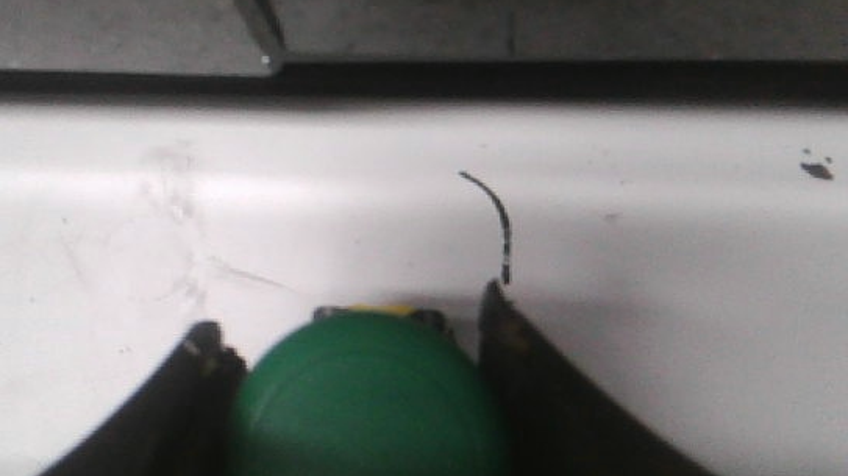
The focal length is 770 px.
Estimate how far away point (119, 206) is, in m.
0.19
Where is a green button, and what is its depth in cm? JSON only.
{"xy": [367, 445], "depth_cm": 9.4}
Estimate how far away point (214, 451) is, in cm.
9.7
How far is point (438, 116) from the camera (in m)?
0.19
